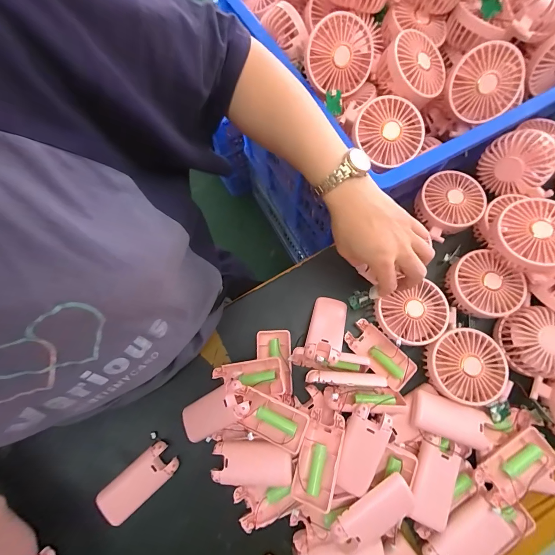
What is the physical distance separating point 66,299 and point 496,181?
534 millimetres

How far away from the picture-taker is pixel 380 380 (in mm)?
349

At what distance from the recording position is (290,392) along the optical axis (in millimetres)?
372

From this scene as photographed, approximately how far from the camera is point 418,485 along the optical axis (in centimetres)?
31.7

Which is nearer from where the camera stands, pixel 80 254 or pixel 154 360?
pixel 80 254

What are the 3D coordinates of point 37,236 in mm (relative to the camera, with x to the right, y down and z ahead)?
(-150, -26, 181)

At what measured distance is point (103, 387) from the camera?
305mm

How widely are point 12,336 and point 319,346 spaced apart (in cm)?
29.1

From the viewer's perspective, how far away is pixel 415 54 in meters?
0.369

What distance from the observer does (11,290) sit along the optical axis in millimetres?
182

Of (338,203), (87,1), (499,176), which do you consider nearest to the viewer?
(87,1)

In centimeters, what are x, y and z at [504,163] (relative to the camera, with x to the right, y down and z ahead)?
(31.5, -15.8, 40.4)

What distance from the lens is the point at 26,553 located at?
0.294 metres

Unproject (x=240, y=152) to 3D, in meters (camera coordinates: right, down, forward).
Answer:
(-0.132, -0.443, 1.033)

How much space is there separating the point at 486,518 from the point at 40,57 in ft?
1.810

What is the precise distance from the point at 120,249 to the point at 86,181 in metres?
0.052

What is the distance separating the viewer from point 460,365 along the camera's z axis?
34.9cm

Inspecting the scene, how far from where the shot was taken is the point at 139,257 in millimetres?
241

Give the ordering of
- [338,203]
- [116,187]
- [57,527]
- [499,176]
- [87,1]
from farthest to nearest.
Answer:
[499,176] > [57,527] > [338,203] > [116,187] > [87,1]

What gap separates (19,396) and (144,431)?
15.6 centimetres

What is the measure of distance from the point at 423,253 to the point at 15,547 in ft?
1.720

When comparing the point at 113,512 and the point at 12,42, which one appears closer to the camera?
the point at 12,42

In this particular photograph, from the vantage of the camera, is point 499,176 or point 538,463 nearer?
point 538,463
